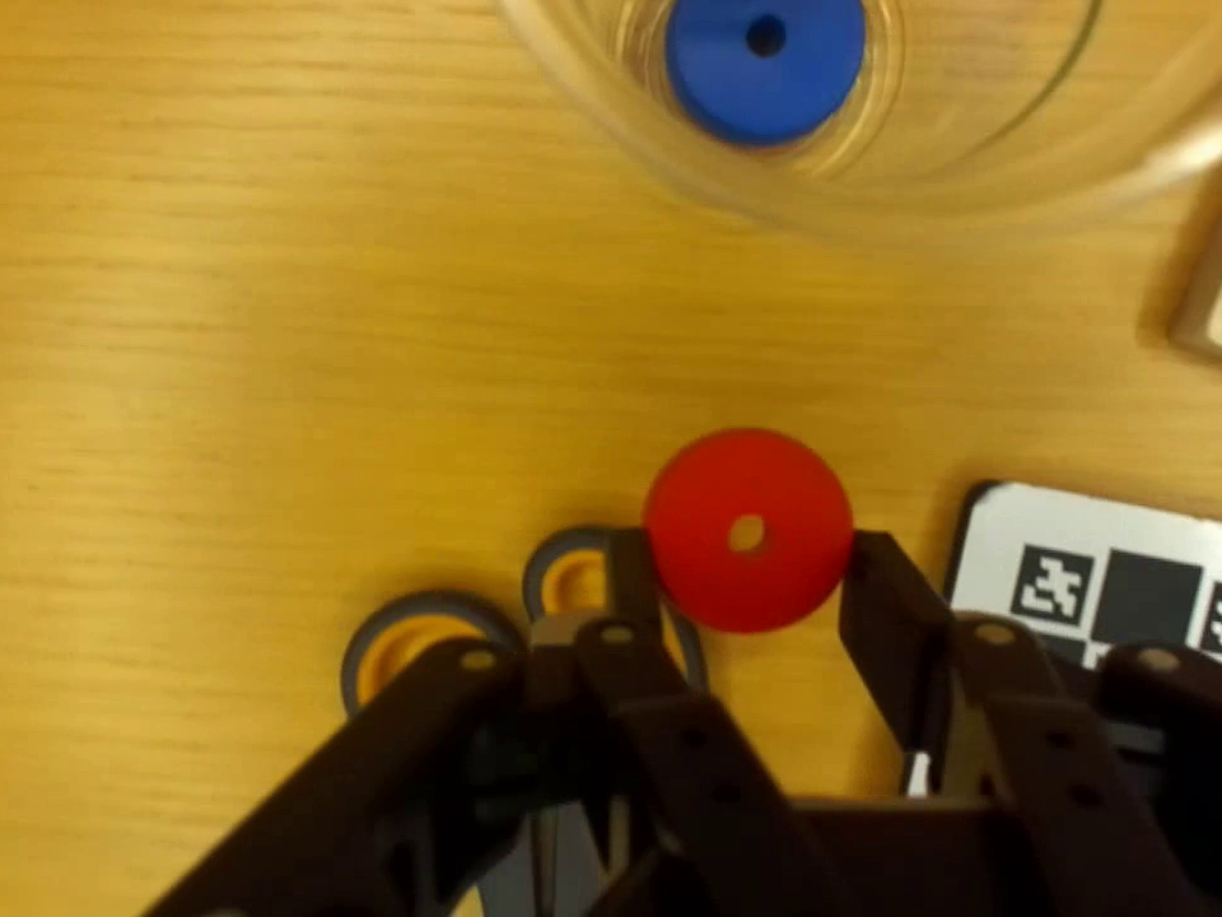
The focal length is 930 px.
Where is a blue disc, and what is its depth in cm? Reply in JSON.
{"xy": [766, 55], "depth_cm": 17.3}
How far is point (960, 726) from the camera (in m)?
0.116
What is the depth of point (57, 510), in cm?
20.1
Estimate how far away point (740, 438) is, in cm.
16.3
